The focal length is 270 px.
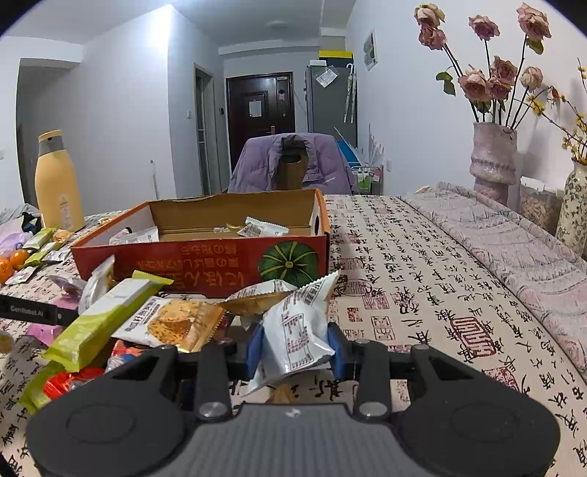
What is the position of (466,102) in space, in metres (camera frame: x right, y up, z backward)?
(0.633, 0.599, -0.722)

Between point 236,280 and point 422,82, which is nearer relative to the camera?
point 236,280

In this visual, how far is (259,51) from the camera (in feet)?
11.741

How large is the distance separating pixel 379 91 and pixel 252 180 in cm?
142.8

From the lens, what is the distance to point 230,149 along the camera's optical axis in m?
4.469

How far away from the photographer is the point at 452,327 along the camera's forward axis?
224 mm

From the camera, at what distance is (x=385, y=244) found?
403mm

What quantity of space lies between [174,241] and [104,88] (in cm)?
335.9

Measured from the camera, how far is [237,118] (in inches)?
166.68

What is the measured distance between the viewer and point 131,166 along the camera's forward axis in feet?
8.160

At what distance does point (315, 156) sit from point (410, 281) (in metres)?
0.983

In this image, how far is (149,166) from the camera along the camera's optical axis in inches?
98.81

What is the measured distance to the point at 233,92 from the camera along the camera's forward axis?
13.167 feet

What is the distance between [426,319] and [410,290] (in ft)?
0.175

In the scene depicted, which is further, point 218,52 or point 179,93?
point 218,52

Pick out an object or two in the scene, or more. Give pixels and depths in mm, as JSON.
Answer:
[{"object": "white snack packet", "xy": [297, 330], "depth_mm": 123}, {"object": "purple jacket", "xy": [260, 163], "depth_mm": 1204}]

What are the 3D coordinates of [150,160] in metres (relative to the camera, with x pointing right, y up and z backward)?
(-1.534, 1.123, -2.481)

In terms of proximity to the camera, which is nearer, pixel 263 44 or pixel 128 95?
pixel 128 95
